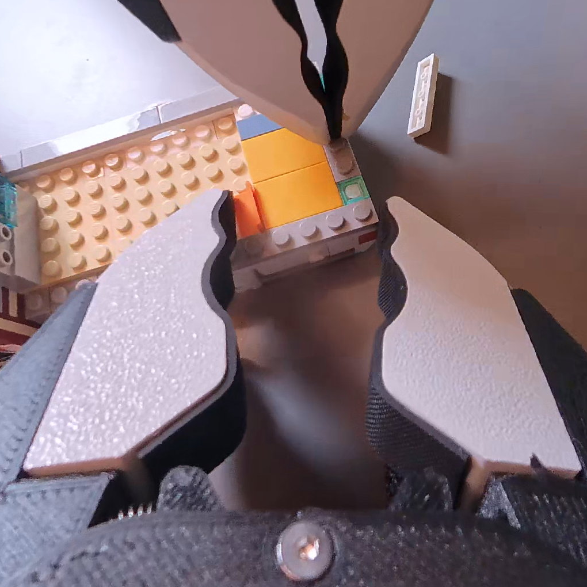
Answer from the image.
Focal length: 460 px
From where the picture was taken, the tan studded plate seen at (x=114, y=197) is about 15.4cm away.
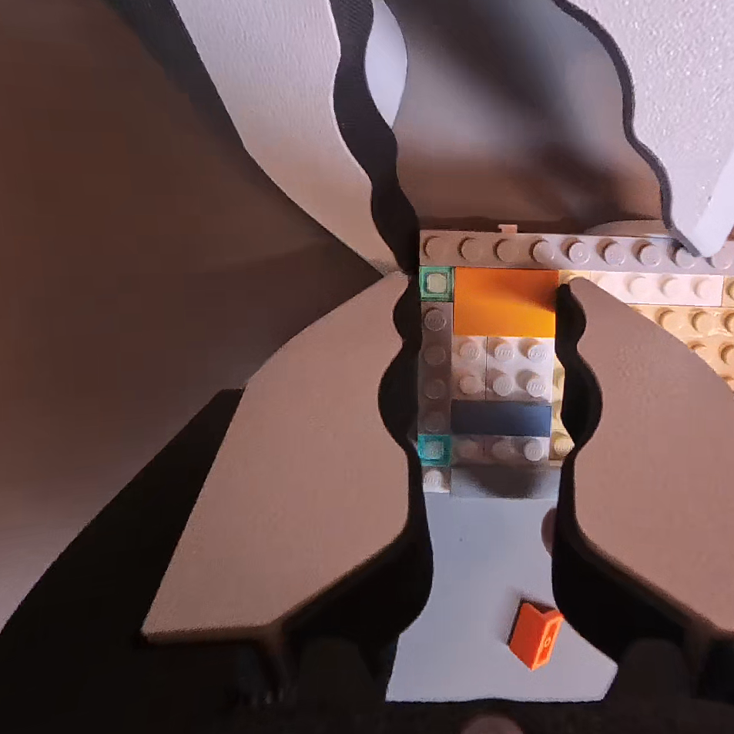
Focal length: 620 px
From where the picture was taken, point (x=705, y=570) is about 6.3cm away.
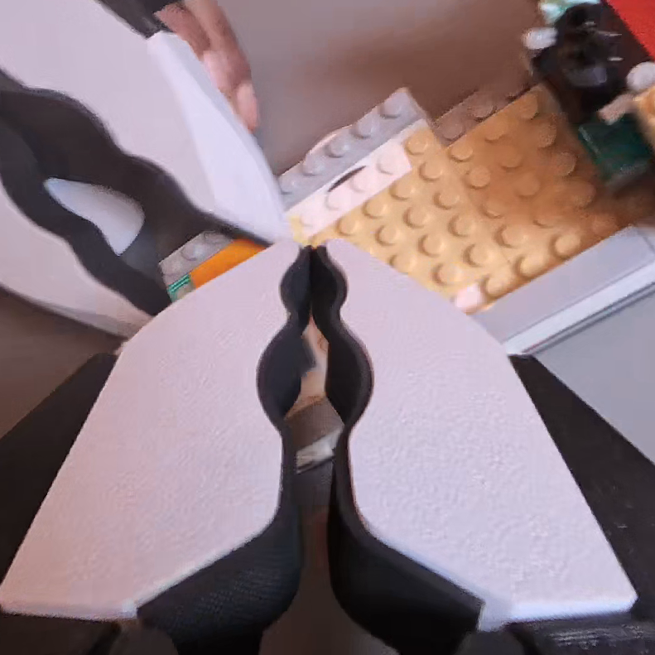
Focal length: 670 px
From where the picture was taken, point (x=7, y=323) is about 25.1cm away.
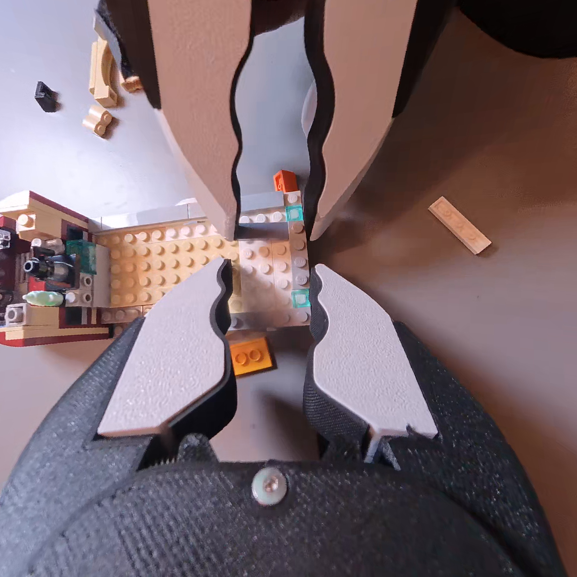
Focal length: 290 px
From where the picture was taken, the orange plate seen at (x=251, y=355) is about 15.5cm away.
